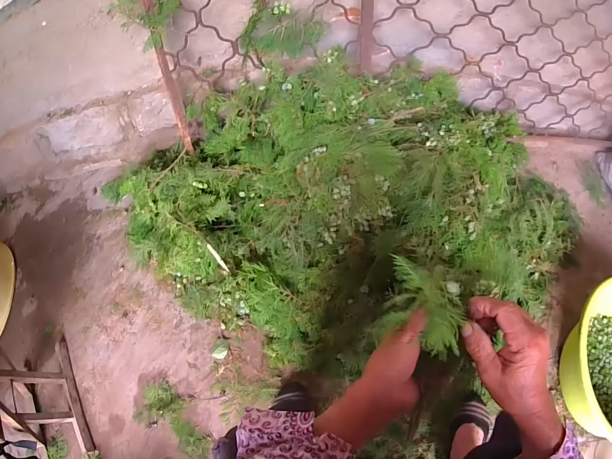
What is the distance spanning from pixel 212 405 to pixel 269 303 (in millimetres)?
274

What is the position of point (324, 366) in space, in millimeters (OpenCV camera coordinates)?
(34, 293, 728)

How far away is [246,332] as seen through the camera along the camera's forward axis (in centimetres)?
81.2

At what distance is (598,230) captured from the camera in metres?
0.898

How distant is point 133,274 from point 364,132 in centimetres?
72.6

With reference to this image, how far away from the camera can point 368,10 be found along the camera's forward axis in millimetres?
764

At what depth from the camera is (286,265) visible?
0.809 metres

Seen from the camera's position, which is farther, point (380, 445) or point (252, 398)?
point (252, 398)

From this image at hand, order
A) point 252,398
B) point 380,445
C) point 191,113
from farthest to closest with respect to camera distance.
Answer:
point 191,113, point 252,398, point 380,445

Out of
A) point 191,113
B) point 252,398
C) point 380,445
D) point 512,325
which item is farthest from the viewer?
point 191,113

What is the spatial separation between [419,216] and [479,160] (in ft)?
0.697

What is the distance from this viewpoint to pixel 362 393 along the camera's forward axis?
0.301m

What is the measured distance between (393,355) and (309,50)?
31.30 inches

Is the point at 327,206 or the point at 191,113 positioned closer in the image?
the point at 327,206

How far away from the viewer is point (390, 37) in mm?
912

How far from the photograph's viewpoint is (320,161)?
788 millimetres

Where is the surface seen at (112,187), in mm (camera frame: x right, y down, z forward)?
(-662, -155, 1074)

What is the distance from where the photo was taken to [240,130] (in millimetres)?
967

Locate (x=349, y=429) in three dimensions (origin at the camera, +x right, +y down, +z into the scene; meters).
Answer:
(0.034, 0.187, 0.295)

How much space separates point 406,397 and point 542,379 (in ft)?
0.440

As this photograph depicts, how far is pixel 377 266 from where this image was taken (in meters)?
0.733

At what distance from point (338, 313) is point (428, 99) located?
62.6 cm

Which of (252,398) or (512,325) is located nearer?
(512,325)
